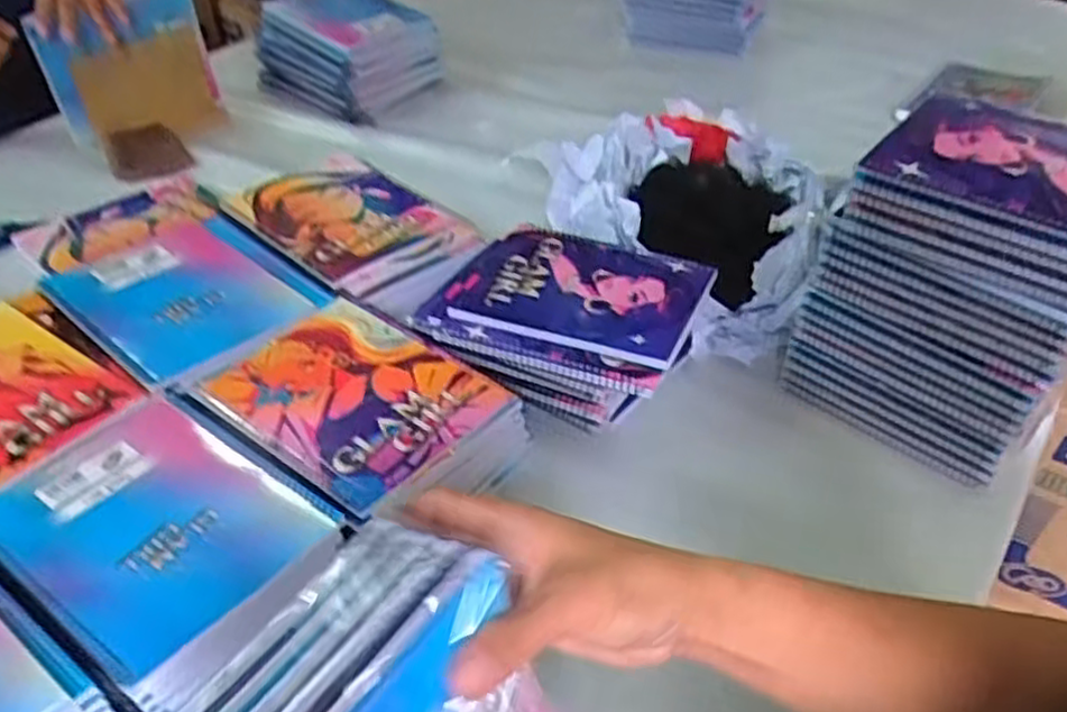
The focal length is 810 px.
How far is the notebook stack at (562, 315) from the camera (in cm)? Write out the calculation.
Endpoints: (468, 260), (676, 363)
Physical size: about 21.1 cm
Size in the image = sqrt((676 - 468)^2 + (363 - 260)^2) = 232 px
Depth = focal length * physical size / size in the image = 810 * 21.1 / 232 = 73.7 cm
